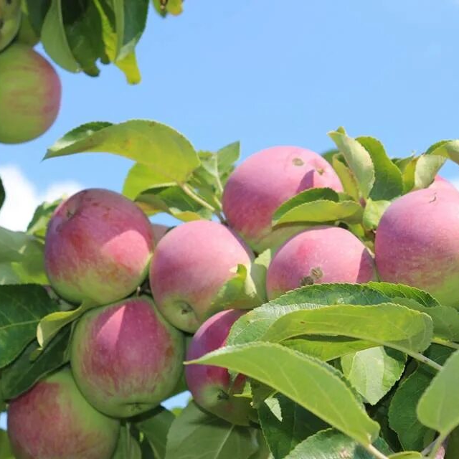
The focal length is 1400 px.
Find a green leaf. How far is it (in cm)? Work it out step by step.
Location: (303, 388)
Edges: (221, 348), (378, 425)
Size in pixels = sqrt((378 - 221)**2 + (425 - 348)**2) = 175 px
Real size ~ 8.3 cm
Depth = focal length * real size / size in pixels = 1400 * 8.3 / 175 = 66.4 cm
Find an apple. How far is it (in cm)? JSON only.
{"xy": [439, 246], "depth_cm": 83.6}
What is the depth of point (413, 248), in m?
0.835
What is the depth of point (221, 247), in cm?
94.7
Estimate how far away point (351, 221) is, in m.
0.925
